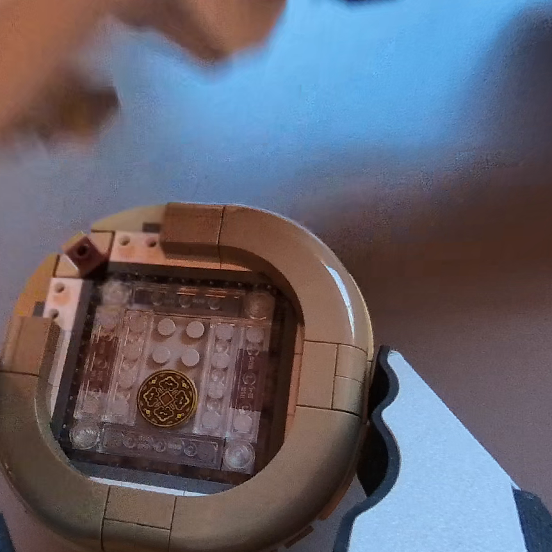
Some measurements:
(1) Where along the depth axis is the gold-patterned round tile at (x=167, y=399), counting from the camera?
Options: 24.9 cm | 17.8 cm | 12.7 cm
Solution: 12.7 cm
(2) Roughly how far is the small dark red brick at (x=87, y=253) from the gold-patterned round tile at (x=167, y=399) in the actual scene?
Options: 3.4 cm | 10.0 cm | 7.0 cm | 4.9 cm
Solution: 4.9 cm
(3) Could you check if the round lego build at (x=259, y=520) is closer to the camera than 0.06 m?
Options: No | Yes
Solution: No
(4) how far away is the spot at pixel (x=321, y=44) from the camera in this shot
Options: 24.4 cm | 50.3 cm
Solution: 24.4 cm
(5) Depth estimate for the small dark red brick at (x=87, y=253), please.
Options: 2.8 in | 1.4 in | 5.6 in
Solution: 5.6 in
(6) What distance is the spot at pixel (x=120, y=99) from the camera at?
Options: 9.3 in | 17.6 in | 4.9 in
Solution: 9.3 in
